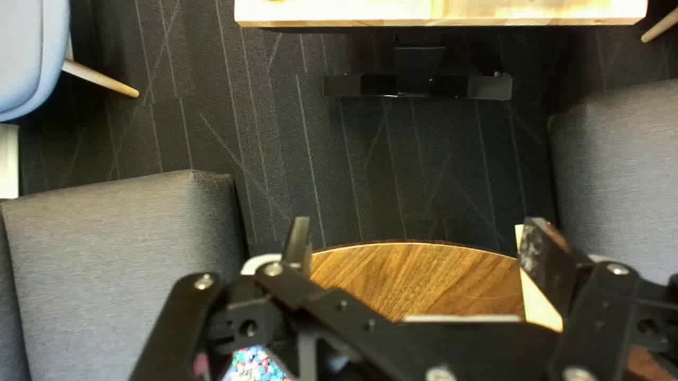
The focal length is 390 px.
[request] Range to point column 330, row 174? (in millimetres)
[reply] 1366 millimetres or so.
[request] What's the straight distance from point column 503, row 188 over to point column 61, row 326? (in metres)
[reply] 1.390 metres
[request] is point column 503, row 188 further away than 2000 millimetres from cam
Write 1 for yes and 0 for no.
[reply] 0
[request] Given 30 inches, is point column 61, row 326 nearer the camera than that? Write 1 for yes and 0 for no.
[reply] 0
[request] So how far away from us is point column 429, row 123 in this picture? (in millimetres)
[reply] Roughly 1311 millimetres from the viewpoint.
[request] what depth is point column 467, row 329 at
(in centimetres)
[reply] About 9.3 centimetres.
